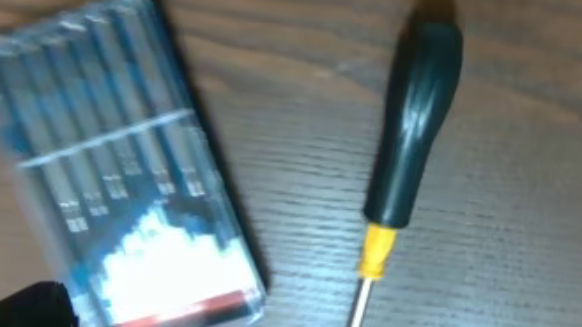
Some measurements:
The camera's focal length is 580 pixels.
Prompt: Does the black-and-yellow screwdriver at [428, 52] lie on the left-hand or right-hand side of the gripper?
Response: It's right for the black-and-yellow screwdriver at [428, 52].

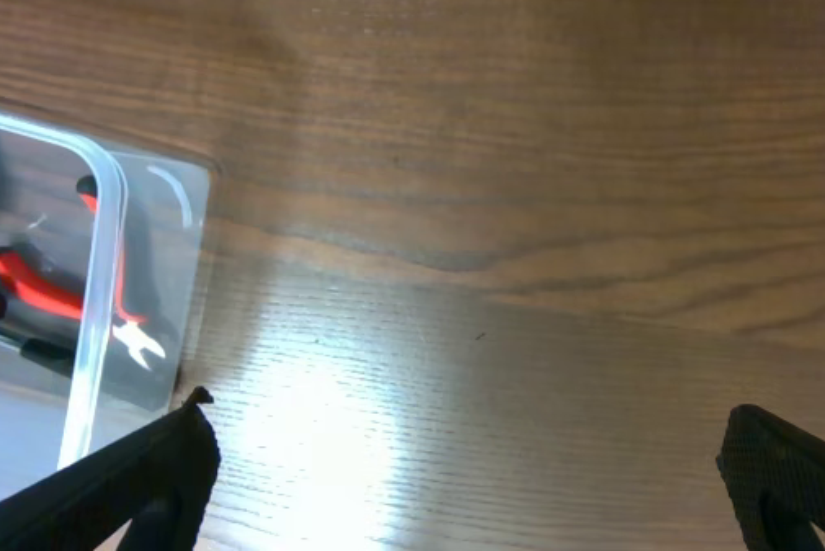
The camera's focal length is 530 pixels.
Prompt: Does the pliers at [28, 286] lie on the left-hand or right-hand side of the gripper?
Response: It's left for the pliers at [28, 286].

